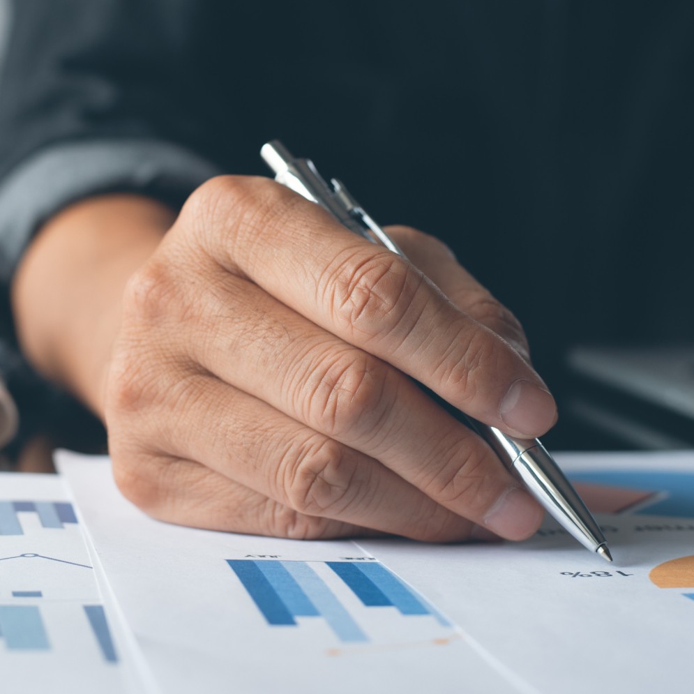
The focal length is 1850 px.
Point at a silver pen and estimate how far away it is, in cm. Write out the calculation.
Pixel: (499, 441)
Opposite edges: (279, 141), (609, 560)
Span in pixels = sqrt((609 - 279)**2 + (560 - 141)**2) = 533 px
Real span ~ 13.0 cm
Depth = focal length * real span / span in pixels = 1850 * 13.0 / 533 = 45.1 cm
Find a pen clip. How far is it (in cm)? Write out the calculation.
Pixel: (324, 192)
Opposite edges: (263, 146), (403, 254)
Span in pixels = sqrt((403 - 263)**2 + (254 - 146)**2) = 177 px
Real span ~ 4.7 cm
Depth = focal length * real span / span in pixels = 1850 * 4.7 / 177 = 49.1 cm
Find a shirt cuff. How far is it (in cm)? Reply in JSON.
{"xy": [38, 206], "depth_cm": 68.0}
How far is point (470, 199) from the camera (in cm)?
90.0
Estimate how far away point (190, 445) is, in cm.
47.9
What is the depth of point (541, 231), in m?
0.900
